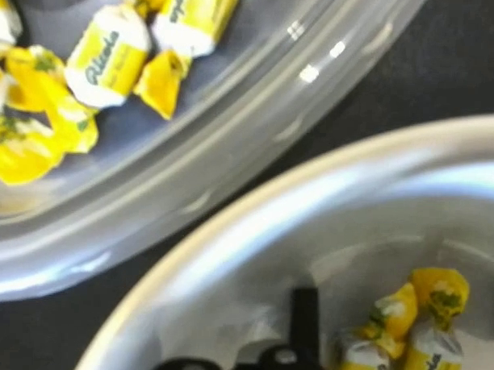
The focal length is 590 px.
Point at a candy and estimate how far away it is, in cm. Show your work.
Position in the image: (107, 57)
Edge pixels: (83, 103), (137, 13)
Apparent size = sqrt((137 - 83)^2 + (103 - 13)^2) = 105 px
Actual size: about 2.5 cm
Depth = focal length * actual size / apparent size = 590 * 2.5 / 105 = 14.0 cm
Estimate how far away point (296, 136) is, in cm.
11.9
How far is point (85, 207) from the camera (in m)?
0.11
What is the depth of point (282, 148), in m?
0.12
